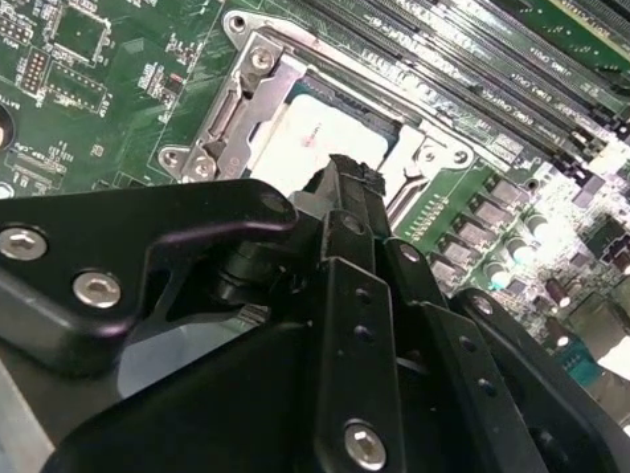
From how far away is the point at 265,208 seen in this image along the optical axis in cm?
10.7

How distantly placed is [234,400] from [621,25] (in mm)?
171

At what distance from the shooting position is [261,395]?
0.238 ft

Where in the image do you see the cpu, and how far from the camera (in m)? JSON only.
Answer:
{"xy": [307, 131], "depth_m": 0.185}

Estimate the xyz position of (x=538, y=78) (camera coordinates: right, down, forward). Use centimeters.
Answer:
(7.7, -5.5, 18.0)

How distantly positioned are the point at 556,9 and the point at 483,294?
0.09m

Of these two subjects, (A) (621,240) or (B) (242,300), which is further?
(A) (621,240)

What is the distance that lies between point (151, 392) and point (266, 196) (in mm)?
54

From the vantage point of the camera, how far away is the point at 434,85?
0.18 meters

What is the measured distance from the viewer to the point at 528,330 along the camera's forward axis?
24.2 cm

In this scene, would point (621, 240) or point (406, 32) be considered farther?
point (621, 240)

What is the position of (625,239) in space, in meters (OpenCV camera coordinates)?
(0.121, 0.001, 0.204)

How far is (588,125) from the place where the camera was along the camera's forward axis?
18.6 cm

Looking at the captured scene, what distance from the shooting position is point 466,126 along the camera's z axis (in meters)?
0.19

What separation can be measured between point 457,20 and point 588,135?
6.3 cm

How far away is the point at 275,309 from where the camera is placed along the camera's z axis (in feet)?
0.36

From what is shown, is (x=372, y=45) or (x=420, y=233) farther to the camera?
(x=420, y=233)

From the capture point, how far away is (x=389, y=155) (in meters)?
0.19
